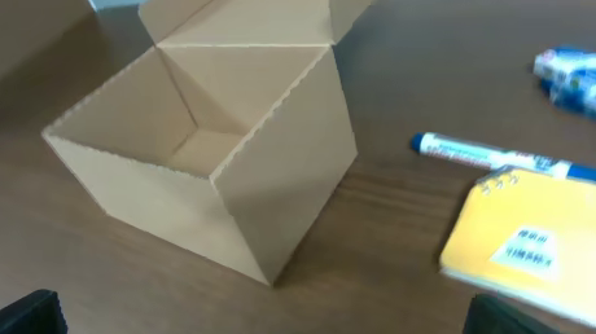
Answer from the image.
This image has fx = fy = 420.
Operator: Going by the photo, to move the notepad to where the box seen at 205,145 is, would you go right or left?
Robot: Left
Operator: Would you say the notepad is closer to the viewer than the box seen at 205,145, or farther from the viewer?
Robot: Closer
Operator: Up or down in the image: which way must the box seen at 205,145 move to reach the notepad?
Robot: Down
